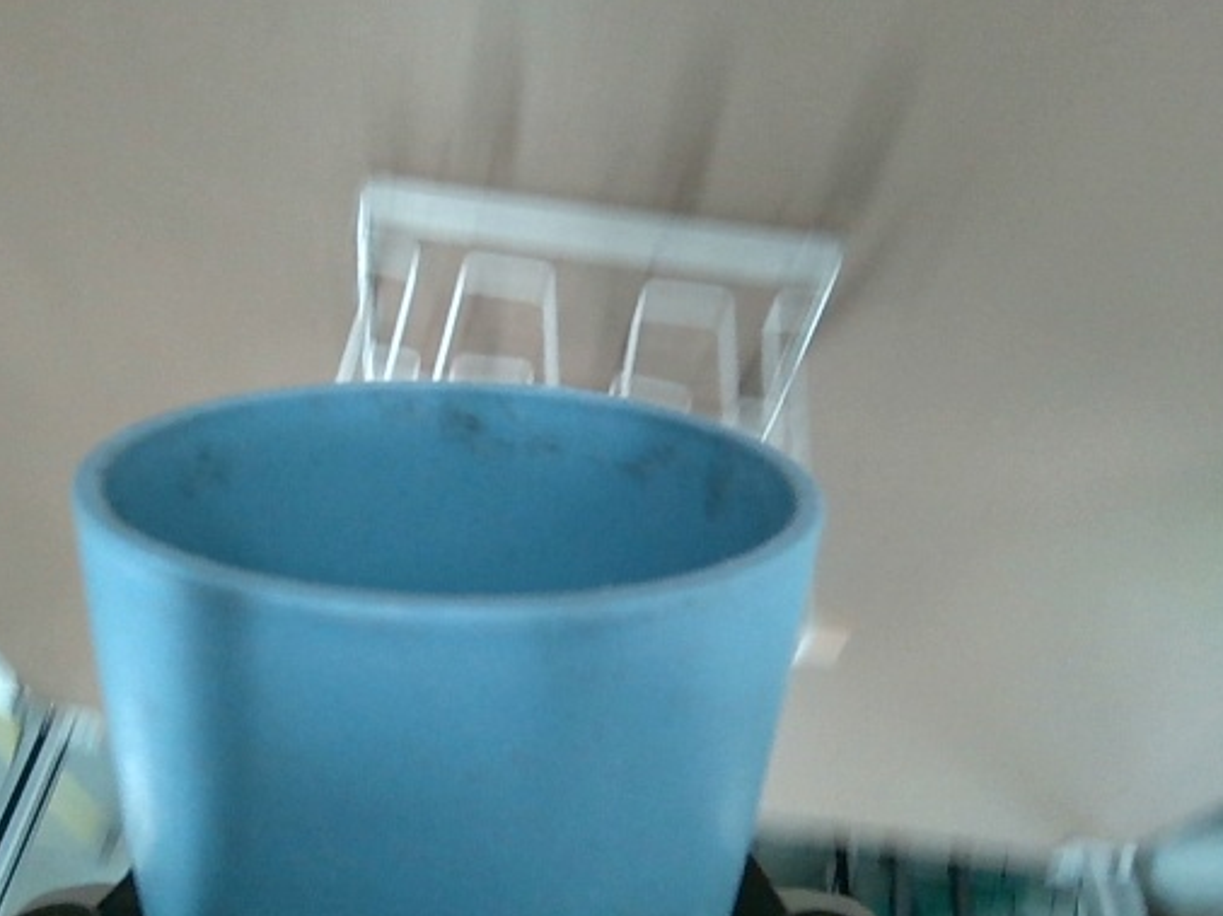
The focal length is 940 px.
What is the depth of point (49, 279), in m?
0.512
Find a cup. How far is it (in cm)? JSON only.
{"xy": [445, 646], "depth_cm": 8.2}
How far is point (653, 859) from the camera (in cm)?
9.9
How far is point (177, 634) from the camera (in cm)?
8.7
